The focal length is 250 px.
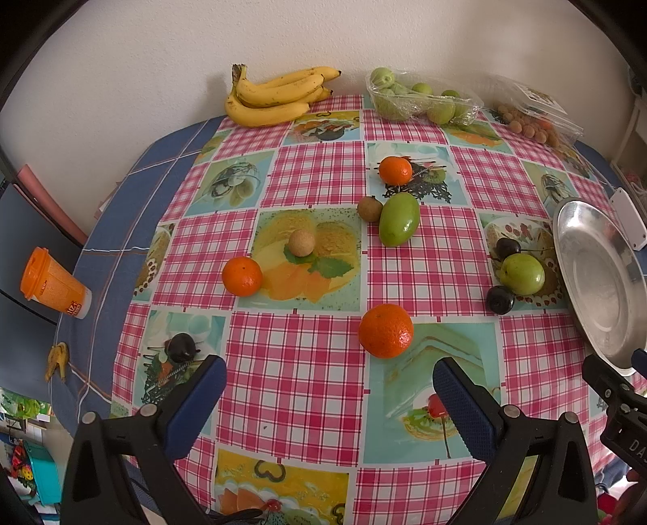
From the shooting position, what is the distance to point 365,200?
9.03 inches

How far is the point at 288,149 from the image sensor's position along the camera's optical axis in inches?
12.51

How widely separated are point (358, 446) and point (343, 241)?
183mm

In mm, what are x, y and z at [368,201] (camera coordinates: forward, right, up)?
(228, 40, 80)

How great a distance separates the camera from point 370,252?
22.9cm

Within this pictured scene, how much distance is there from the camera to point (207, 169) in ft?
1.097

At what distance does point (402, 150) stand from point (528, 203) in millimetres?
185

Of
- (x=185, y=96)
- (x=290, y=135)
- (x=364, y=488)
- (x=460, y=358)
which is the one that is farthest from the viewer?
(x=185, y=96)

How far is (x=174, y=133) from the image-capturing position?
46.4cm

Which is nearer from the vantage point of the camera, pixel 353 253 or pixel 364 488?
pixel 364 488

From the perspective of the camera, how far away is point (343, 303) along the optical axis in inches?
8.30

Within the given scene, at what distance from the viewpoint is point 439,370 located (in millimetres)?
98

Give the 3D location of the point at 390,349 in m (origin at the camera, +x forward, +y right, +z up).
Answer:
(0.163, 0.043, -0.045)

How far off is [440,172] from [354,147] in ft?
0.396

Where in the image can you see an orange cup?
(53, 284)

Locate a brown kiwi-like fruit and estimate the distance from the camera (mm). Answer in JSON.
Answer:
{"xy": [369, 208], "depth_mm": 227}

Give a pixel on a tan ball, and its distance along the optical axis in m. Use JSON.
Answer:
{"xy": [301, 242], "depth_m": 0.222}

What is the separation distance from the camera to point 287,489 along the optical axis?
14.5cm

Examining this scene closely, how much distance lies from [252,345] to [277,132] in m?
0.339

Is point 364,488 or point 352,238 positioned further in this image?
point 352,238
